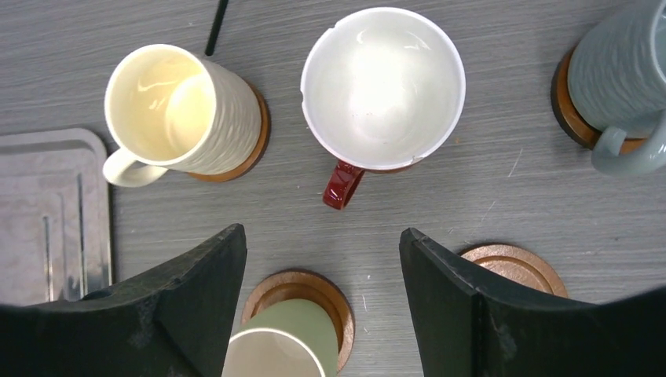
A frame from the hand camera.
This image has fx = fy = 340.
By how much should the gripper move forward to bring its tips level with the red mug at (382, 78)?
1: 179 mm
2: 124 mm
1
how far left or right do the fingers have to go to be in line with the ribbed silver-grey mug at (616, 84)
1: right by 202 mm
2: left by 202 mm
1
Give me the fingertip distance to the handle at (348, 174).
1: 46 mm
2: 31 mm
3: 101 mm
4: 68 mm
3
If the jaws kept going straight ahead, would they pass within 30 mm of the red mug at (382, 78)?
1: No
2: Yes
1
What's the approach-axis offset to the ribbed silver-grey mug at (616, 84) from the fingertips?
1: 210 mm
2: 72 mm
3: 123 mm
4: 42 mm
3
